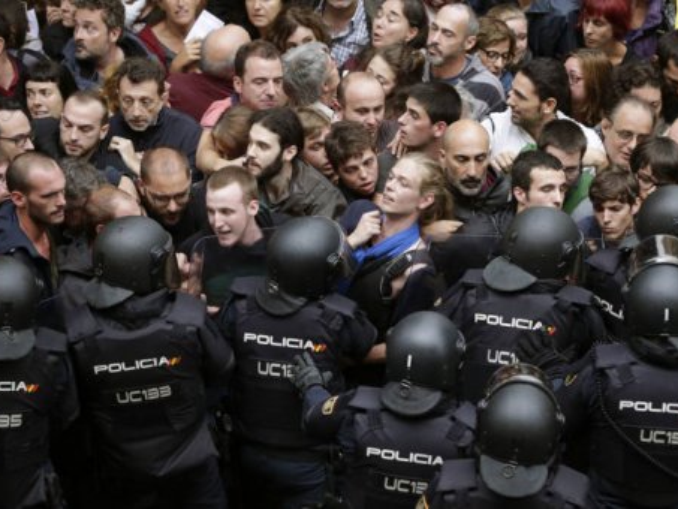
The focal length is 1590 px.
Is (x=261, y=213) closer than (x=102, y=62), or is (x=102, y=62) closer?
(x=261, y=213)

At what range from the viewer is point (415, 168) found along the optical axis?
25.6 ft

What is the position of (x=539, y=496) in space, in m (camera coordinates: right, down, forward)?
(0.73, 0.88, 5.75)

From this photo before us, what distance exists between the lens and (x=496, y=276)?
23.2 feet

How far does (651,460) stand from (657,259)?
2.78ft

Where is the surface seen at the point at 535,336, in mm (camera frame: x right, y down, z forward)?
(873, 363, 7034)

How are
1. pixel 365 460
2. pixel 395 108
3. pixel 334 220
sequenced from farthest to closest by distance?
1. pixel 395 108
2. pixel 334 220
3. pixel 365 460

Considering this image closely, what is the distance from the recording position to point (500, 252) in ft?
24.0

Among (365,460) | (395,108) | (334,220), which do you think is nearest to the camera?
(365,460)

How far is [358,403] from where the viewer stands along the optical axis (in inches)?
248

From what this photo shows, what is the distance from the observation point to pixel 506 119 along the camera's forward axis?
371 inches

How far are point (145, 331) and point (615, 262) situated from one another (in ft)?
7.36

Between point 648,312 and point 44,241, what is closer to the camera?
point 648,312

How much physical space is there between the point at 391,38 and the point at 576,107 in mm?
1373

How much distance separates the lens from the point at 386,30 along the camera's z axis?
10.6 meters

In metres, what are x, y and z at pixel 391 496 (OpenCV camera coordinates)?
(0.21, 0.96, 6.29)

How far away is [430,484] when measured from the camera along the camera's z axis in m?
5.95

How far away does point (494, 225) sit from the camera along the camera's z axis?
26.1 ft

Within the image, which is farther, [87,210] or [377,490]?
[87,210]

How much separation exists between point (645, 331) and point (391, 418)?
1112 millimetres

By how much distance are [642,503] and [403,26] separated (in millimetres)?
4838

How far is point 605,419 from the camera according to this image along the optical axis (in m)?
6.48

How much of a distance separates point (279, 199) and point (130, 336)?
176cm
